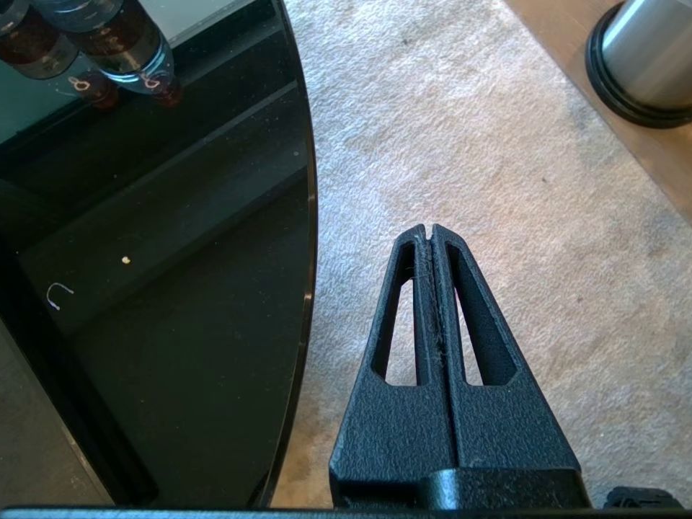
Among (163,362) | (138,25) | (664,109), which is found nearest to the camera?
(163,362)

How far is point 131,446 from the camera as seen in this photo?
9.72 inches

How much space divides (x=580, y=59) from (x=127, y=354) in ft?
2.631

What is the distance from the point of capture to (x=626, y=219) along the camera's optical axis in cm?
68.5

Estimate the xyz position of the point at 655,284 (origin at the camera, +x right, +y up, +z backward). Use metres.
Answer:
(0.465, -0.037, -0.663)

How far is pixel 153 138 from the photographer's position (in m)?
0.278

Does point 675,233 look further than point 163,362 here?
Yes

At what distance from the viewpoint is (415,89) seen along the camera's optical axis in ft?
2.464

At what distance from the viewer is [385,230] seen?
70.7 cm

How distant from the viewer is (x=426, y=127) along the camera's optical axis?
2.417 feet

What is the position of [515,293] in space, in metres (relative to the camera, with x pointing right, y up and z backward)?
(0.252, -0.050, -0.677)

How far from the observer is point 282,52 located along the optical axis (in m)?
0.278

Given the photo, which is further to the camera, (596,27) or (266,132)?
(596,27)

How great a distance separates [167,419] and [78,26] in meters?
0.232

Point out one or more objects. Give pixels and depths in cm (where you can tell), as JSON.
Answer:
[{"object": "bin", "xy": [676, 57], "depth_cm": 59.2}, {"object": "black glass table", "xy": [142, 252]}]

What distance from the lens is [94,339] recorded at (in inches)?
10.26

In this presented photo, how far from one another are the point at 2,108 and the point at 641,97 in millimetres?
790

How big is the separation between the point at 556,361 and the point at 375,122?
45.4 cm
